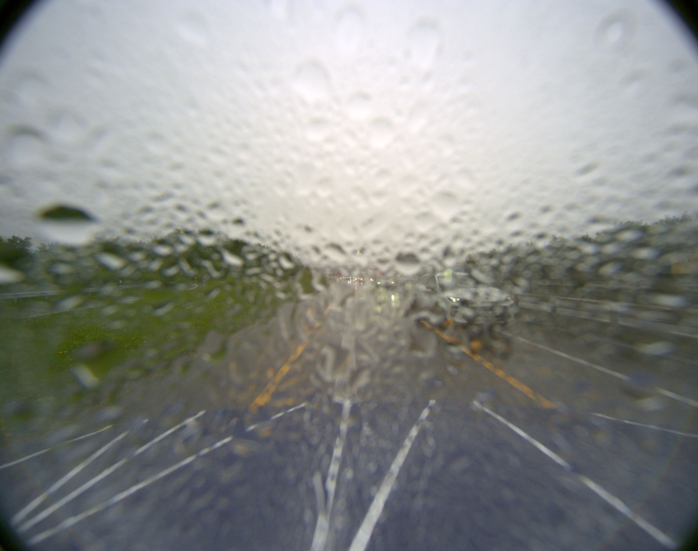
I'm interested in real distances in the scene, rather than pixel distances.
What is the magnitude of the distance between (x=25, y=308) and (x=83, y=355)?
16.4 m

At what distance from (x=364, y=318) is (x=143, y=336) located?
725 centimetres

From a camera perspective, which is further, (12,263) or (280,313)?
(12,263)

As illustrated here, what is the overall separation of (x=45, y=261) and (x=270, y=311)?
25107mm

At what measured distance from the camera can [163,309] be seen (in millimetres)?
12367

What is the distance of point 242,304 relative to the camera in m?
15.2

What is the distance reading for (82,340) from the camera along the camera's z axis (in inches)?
274

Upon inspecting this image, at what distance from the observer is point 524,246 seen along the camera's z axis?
182 ft

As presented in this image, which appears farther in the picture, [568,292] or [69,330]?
[568,292]

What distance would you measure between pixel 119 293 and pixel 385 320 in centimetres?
2811

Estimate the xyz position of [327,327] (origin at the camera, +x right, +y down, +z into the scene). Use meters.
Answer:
(-0.74, 1.62, 8.06)

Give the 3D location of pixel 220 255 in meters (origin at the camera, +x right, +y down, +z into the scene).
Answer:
(-31.49, -5.40, 59.57)

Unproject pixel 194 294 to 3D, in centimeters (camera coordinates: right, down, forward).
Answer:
(-1261, 129, 1980)

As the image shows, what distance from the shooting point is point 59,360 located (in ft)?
18.0

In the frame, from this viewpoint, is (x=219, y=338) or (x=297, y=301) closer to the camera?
(x=219, y=338)

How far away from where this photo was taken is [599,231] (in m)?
37.2

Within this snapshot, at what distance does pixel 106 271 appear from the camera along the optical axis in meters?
30.1

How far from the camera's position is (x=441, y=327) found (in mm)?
7633

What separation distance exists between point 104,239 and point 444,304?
8434 cm

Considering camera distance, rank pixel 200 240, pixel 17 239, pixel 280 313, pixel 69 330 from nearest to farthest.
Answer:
pixel 69 330, pixel 280 313, pixel 17 239, pixel 200 240

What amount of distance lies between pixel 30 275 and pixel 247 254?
51000 millimetres

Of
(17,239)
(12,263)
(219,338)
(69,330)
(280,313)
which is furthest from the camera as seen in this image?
(17,239)

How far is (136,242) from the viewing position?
216ft
